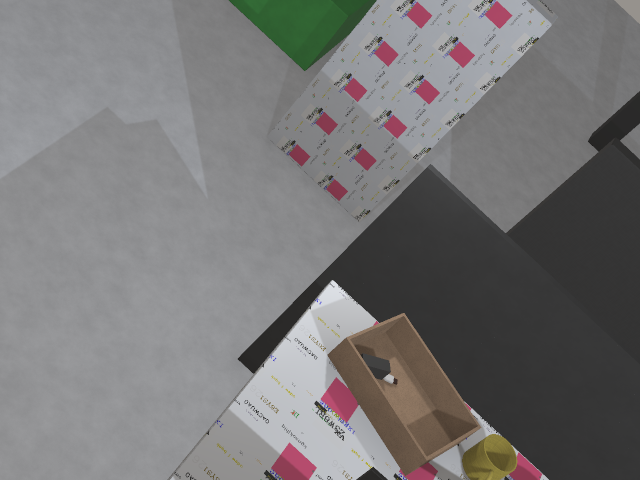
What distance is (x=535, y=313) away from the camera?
2.63 m

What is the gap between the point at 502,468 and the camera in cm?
236.5

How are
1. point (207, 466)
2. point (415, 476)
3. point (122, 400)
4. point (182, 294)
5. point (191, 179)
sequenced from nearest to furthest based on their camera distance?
point (207, 466) → point (415, 476) → point (122, 400) → point (182, 294) → point (191, 179)

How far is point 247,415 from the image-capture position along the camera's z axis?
6.905ft

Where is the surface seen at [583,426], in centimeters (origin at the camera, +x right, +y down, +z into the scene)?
(66.2, 46.9, 273.3)

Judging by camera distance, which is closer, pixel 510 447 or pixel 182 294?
pixel 510 447

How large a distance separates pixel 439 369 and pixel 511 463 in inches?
9.94

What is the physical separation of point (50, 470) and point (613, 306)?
193.1 cm

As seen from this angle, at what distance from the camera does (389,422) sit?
7.335 feet

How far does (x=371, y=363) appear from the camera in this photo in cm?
231.6

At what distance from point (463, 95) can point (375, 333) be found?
124.6 centimetres

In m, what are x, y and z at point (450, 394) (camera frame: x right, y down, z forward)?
(0.284, 0.336, 2.363)

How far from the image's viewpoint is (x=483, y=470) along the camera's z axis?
90.74 inches

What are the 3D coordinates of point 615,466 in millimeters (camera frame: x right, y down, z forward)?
(748, 573, 2751)

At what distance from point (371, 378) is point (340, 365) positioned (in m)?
0.08

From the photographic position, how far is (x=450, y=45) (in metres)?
3.33

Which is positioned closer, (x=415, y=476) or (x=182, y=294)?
(x=415, y=476)

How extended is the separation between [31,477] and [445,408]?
1.01 meters

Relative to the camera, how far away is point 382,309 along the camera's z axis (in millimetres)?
2830

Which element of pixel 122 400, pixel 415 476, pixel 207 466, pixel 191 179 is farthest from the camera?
pixel 191 179

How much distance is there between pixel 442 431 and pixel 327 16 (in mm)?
2061

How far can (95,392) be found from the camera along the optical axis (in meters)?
2.83

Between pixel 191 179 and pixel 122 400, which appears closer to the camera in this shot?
pixel 122 400
